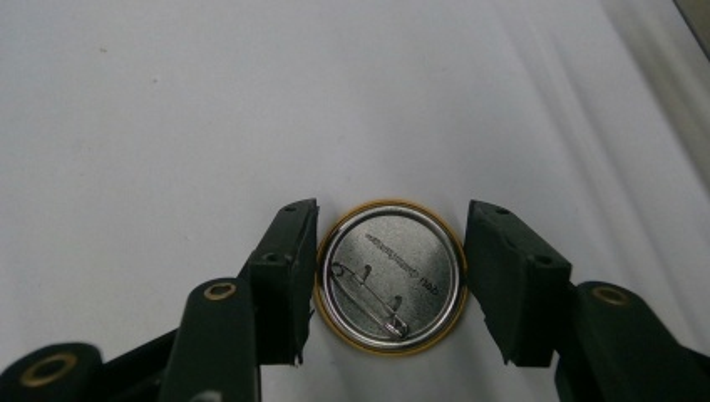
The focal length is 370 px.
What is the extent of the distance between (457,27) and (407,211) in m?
0.071

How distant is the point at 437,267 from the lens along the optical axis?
0.345 feet

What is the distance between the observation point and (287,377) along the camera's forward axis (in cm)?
10.1

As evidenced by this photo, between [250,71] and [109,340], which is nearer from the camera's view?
[109,340]

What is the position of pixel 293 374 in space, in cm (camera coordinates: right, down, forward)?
(-1.7, 4.8, 10.1)

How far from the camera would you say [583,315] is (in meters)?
0.059

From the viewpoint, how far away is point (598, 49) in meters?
0.127

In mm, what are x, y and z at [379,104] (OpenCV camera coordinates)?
(8, -32, 122)

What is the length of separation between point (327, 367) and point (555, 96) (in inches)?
4.45

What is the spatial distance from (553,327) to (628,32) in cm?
12.0

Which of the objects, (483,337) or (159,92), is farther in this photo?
(159,92)

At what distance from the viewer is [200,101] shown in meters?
0.123

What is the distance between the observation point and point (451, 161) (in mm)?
116

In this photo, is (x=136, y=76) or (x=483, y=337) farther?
(x=136, y=76)

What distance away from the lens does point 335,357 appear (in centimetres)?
10.2

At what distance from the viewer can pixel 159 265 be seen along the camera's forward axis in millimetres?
109

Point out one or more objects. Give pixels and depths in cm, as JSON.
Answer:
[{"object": "round pin badge", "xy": [389, 278], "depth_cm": 10.5}]

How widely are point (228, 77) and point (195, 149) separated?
2.8 centimetres
